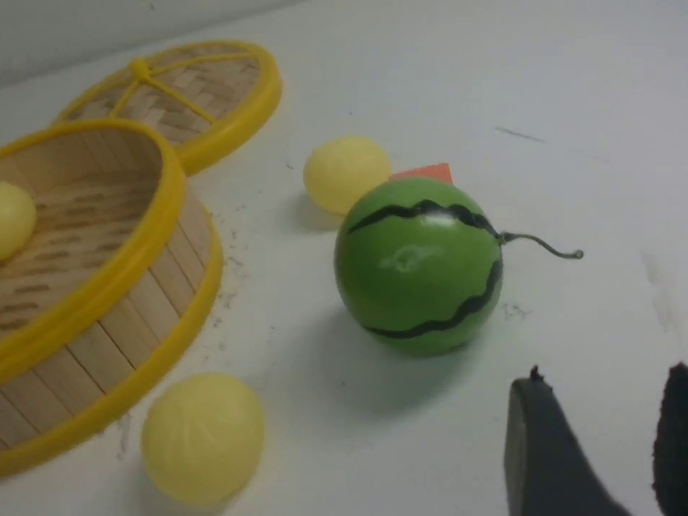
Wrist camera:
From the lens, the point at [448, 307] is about 26.6 cm away.
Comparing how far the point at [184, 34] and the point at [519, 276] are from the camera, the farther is the point at [184, 34].
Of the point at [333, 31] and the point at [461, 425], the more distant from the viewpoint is the point at [333, 31].
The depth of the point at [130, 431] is 33.0 cm.
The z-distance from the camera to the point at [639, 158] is 36.9 cm.
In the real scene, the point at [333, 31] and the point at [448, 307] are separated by 45.6 cm, point to point.
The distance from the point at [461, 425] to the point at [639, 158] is 19.8 cm.
